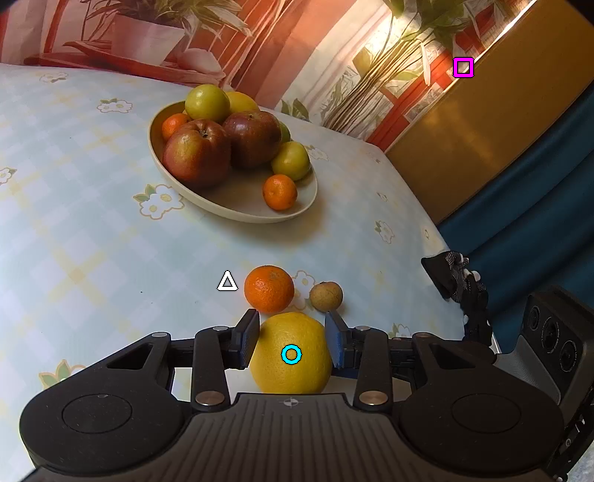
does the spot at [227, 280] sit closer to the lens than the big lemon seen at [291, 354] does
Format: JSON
{"answer": false}

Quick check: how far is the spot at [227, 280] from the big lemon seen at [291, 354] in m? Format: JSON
{"answer_m": 0.094}

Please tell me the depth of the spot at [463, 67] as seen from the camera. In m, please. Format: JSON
{"answer_m": 0.521}

